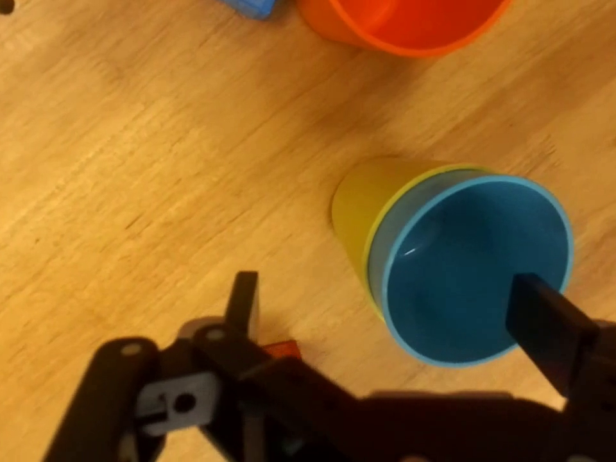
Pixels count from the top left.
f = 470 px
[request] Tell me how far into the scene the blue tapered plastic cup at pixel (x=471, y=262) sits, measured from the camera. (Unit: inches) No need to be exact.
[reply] The blue tapered plastic cup at pixel (x=471, y=262) lies at roughly 9in from the camera.
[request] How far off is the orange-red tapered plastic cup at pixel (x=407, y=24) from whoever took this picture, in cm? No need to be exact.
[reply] The orange-red tapered plastic cup at pixel (x=407, y=24) sits 21cm from the camera.
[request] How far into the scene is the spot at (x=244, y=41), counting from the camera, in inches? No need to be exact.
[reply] From where the picture was taken, the spot at (x=244, y=41) is about 9in away.
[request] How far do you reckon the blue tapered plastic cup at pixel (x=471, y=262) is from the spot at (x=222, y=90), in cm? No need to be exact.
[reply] Taking depth into account, the blue tapered plastic cup at pixel (x=471, y=262) and the spot at (x=222, y=90) are 15cm apart.
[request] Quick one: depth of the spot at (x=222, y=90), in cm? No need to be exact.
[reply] In camera coordinates, the spot at (x=222, y=90) has a depth of 23cm.
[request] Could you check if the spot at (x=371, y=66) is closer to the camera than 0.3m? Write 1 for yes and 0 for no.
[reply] 1
